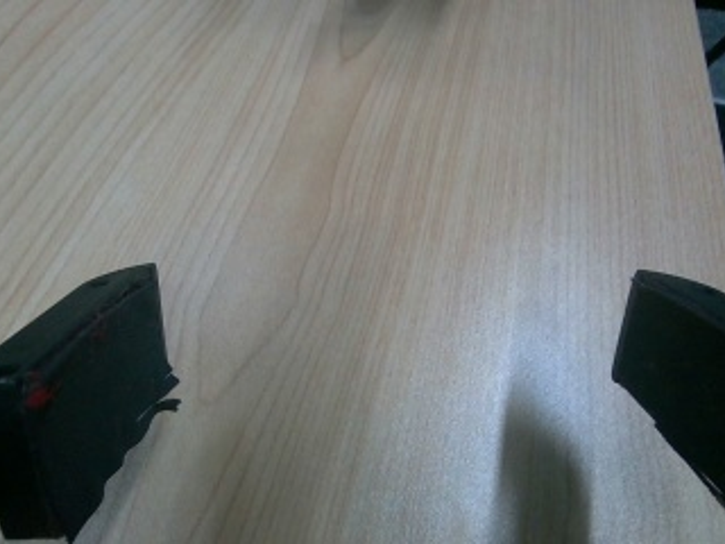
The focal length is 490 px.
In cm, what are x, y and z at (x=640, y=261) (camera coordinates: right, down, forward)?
(7.6, -0.3, 13.7)

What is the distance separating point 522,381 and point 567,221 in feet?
0.172

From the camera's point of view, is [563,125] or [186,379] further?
[563,125]

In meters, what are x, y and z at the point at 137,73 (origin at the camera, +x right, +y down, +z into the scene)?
(-0.080, -0.070, 0.171)

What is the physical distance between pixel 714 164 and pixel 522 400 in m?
0.105

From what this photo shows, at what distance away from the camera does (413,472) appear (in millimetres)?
106

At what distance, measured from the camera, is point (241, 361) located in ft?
0.384

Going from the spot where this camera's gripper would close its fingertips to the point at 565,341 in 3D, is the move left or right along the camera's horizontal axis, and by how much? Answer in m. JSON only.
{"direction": "right", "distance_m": 0.045}

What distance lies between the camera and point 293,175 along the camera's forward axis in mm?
148

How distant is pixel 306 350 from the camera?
11.9 centimetres

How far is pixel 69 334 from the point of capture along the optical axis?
0.211ft

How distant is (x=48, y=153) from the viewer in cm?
14.9

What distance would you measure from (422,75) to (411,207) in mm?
60

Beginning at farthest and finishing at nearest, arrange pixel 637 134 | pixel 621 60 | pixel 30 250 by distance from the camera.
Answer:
pixel 621 60
pixel 637 134
pixel 30 250

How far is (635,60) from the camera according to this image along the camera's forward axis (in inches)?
7.22

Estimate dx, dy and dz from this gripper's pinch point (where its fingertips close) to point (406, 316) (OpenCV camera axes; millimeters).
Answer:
(6, 4, 11)

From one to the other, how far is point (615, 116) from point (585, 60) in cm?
3.0

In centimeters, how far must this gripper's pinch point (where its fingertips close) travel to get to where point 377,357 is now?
1.4

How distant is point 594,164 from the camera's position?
0.155m

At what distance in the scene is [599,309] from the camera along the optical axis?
12.8cm

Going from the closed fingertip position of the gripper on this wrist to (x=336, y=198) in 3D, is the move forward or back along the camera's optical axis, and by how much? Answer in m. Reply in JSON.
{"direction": "forward", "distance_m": 0.031}

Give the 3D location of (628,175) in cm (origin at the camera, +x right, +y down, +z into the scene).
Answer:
(8.1, -3.0, 15.3)

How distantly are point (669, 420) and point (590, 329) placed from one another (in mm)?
44

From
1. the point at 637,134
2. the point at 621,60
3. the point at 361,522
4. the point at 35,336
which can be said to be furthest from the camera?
the point at 621,60

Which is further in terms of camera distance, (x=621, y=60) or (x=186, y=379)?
(x=621, y=60)

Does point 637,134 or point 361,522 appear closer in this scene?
point 361,522

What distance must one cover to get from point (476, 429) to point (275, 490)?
0.151 ft
